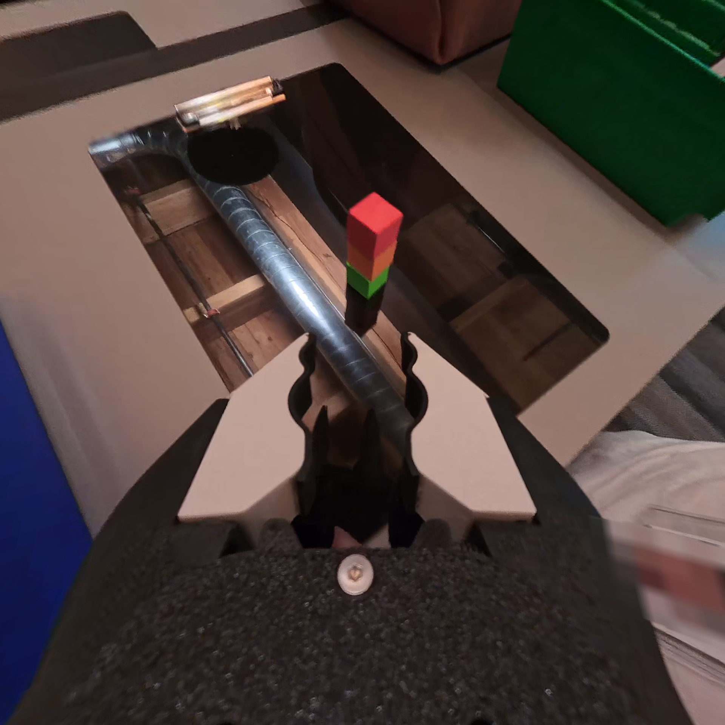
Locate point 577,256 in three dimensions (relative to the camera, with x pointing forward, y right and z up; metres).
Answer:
(0.296, 0.209, 0.103)

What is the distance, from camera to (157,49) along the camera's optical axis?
0.355 metres

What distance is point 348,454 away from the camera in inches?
8.52

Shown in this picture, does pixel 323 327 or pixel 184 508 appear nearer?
pixel 184 508

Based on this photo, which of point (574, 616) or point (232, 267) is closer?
point (574, 616)

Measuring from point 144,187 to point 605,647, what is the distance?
0.396 meters

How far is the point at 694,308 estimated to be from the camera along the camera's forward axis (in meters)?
0.284

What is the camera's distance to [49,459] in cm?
19.5

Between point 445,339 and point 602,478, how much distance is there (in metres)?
0.167

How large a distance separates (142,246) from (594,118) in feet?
1.507

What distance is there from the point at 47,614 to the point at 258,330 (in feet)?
0.604

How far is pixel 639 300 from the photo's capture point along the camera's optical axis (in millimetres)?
283

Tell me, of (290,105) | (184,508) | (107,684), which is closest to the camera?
(107,684)

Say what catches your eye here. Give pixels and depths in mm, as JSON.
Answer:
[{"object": "bench", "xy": [59, 274], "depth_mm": 248}, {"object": "cubes", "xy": [373, 251], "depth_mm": 204}]

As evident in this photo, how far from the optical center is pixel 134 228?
26.8 centimetres

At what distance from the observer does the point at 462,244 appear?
0.950 feet

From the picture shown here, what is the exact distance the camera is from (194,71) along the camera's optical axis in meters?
0.347

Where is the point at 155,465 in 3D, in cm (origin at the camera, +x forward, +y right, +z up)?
(7.2, -4.9, -2.4)
